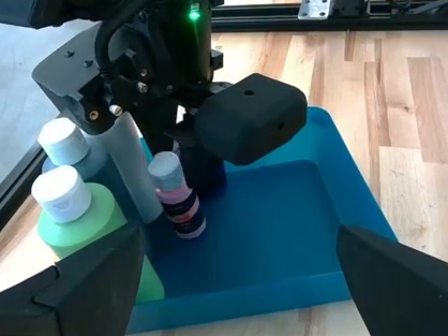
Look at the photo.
<question>Is the width of the small pink bottle at x=179, y=200 larger than 10 millimetres? (Y/N)</question>
<answer>Y</answer>
<question>From the camera's view, compared with the tray at x=257, y=267, is the green bottle at x=81, y=215 right or left?</question>
<answer>left</answer>
<question>Which vertical direction in the image is the tray at x=257, y=267 from the green bottle at x=81, y=215? Answer up or down.</question>
<answer>down</answer>
<question>To end up at the small pink bottle at x=179, y=200, should the green bottle at x=81, y=215 be nudged left or right?</question>
<answer>right</answer>
<question>Imagine the robot picked up the small pink bottle at x=179, y=200 and placed it at the green bottle at x=81, y=215. Would it have moved the object closer to the camera or farther from the camera?</question>
<answer>closer</answer>
<question>To get to the green bottle at x=81, y=215, which way along the depth axis does the tray at x=257, y=267 move, closer to the camera or farther from it?</question>
<answer>closer</answer>
<question>in the picture, is the tray at x=257, y=267 down or up relative to the small pink bottle at x=179, y=200?</question>
<answer>down</answer>
